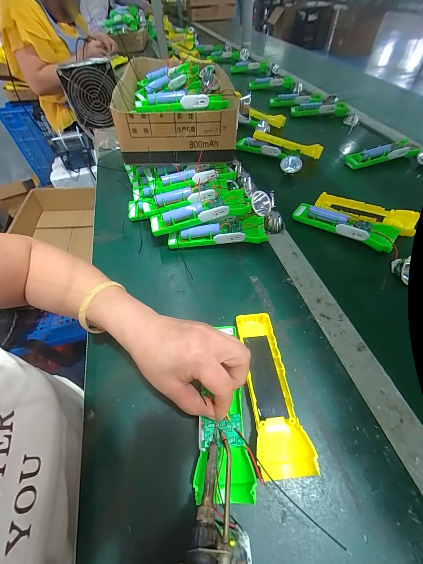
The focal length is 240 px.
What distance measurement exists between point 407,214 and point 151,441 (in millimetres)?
520

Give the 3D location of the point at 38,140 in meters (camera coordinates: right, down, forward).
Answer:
(-1.224, -1.006, 1.668)

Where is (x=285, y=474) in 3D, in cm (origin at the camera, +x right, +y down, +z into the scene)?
(6.8, 17.7, 21.7)

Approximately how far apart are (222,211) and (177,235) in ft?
0.290

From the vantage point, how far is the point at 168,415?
0.256 metres

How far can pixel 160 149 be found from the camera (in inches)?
16.90

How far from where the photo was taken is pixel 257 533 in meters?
0.200

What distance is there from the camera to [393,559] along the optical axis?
7.35 inches

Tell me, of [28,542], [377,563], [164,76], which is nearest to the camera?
[28,542]

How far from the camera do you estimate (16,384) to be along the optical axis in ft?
0.557

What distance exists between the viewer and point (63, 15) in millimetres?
1105

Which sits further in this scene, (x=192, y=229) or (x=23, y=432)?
(x=192, y=229)

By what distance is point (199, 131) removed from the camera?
0.407m

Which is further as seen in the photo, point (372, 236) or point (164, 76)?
point (164, 76)

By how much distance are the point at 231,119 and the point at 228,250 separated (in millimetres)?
218

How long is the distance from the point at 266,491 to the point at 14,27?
1.697 m

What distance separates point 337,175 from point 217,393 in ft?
2.028

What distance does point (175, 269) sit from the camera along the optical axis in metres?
0.385

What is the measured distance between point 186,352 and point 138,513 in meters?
0.156

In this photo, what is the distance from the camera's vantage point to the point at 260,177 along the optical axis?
0.638 m

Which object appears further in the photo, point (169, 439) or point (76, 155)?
point (76, 155)

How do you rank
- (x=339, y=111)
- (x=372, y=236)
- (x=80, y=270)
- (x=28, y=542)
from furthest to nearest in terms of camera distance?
(x=339, y=111) > (x=372, y=236) > (x=80, y=270) > (x=28, y=542)

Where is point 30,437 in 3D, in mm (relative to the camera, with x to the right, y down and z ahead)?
(-122, 105, 159)
